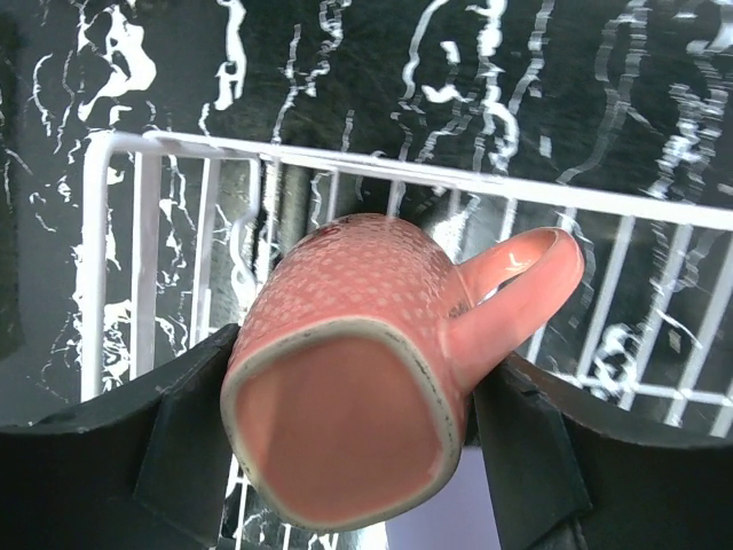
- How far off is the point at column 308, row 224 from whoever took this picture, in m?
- approx. 0.245 m
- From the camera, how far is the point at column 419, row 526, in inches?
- approx. 8.4 in
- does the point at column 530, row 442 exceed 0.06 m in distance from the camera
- yep
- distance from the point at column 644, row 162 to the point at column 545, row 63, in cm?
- approx. 7.4 cm
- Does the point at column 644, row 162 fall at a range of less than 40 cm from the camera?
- yep
